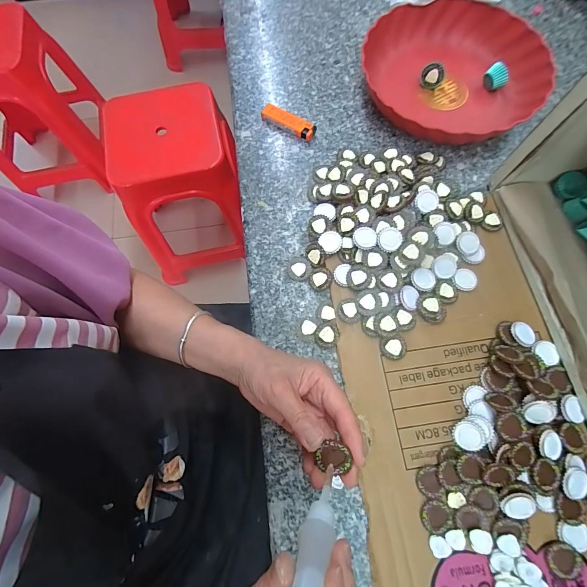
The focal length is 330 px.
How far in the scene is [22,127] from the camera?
4.431 ft

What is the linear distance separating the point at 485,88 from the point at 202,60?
4.951 feet

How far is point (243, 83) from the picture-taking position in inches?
19.29

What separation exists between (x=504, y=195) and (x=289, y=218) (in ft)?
0.861

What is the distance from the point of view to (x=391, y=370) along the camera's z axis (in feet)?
1.139

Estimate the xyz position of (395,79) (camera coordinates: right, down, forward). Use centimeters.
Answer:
(14.7, -30.8, 47.0)

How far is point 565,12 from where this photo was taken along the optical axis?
0.519m

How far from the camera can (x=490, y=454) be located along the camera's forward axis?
1.027 feet

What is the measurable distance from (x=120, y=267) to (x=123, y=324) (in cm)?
5.8

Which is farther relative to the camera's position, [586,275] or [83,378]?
[586,275]

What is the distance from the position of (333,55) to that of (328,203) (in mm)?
276

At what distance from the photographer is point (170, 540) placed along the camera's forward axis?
1.179 ft

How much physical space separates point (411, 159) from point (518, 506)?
0.397 metres

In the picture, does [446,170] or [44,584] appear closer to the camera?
[44,584]

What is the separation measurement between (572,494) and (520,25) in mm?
578

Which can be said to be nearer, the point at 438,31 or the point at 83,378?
the point at 83,378

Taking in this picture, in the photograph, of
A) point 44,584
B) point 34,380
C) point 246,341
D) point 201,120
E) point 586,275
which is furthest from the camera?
point 201,120

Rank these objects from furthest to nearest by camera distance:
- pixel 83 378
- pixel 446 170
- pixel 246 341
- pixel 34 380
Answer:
pixel 446 170
pixel 246 341
pixel 83 378
pixel 34 380

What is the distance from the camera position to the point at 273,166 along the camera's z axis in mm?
444

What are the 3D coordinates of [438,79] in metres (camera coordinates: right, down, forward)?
(0.204, -0.303, 0.460)

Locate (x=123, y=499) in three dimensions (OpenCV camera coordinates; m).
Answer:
(-0.130, 0.158, 0.250)

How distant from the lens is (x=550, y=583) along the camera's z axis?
0.285m

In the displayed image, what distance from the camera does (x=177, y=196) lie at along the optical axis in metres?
0.811
